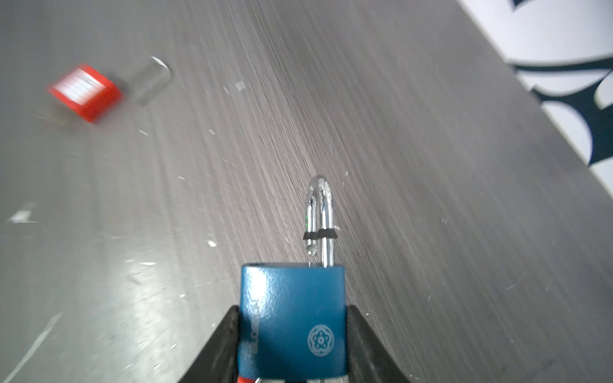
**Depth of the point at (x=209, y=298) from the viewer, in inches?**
About 7.6 inches

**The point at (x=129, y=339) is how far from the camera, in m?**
About 0.179 meters

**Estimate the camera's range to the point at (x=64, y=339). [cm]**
About 17.6 centimeters

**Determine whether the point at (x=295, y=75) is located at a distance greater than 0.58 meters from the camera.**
No

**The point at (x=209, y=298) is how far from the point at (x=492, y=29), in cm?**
About 51.7 centimeters

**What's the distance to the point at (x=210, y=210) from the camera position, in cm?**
About 21.6 centimeters

